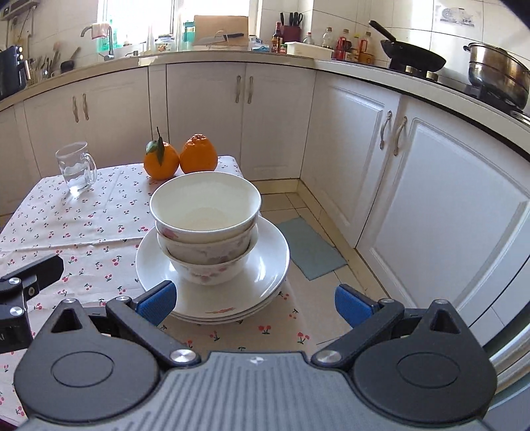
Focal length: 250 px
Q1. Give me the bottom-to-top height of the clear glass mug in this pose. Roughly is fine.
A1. 10 centimeters

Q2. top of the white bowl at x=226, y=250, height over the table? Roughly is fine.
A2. 9 centimeters

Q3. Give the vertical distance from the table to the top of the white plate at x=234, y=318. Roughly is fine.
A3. 4 centimeters

